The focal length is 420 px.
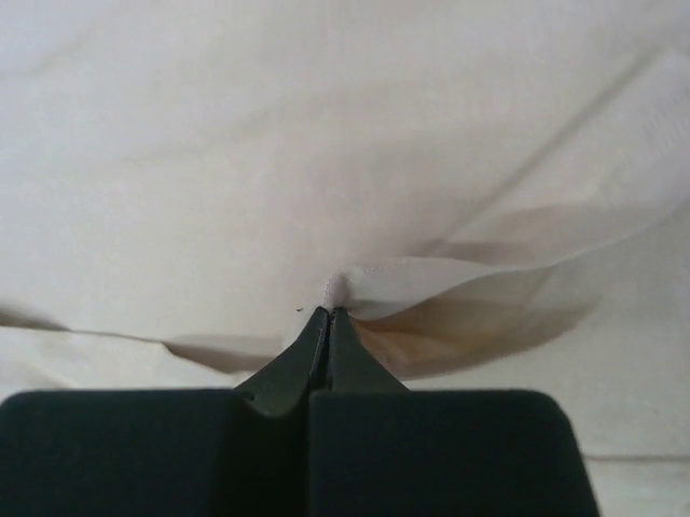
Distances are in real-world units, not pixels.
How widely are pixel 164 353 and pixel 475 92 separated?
0.710 feet

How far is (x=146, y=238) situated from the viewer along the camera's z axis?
9.37 inches

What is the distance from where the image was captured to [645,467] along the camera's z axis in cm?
17.0

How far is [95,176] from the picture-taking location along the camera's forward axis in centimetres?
24.3

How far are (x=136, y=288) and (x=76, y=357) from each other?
7.9 centimetres

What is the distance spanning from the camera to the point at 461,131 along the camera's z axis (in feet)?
0.561

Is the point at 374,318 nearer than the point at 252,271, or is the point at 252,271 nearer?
the point at 374,318

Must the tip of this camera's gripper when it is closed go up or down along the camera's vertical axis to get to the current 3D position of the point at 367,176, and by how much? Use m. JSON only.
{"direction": "up", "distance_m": 0.057}

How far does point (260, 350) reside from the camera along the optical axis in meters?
0.225

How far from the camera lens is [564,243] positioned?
0.166 meters

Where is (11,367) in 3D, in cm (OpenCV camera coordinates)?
(-24.6, 7.8, 30.5)

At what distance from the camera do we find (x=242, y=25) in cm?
19.5

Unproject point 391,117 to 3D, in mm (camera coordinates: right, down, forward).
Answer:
(19, -61, 180)

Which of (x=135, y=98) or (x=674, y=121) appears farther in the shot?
(x=135, y=98)

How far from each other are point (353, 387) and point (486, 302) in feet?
0.378

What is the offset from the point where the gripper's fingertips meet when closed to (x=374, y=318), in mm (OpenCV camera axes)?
(18, 7, 44)

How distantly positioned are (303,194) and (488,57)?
0.097 meters

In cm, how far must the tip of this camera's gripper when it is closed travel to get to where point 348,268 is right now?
4.7

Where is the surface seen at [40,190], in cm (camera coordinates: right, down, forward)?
(-19.2, -4.4, 26.1)

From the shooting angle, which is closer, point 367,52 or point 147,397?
point 147,397

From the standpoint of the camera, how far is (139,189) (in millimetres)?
233

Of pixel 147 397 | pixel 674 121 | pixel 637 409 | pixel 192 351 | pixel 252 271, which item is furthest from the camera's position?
pixel 192 351

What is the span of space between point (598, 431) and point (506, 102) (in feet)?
0.458

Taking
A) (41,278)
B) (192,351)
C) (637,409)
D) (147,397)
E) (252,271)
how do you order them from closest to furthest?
(147,397) → (637,409) → (252,271) → (192,351) → (41,278)

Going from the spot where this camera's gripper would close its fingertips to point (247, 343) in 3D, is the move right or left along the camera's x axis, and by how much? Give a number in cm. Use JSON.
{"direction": "left", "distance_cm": 4.8}

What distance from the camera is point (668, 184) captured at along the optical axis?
150 millimetres

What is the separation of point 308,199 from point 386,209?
0.124 feet
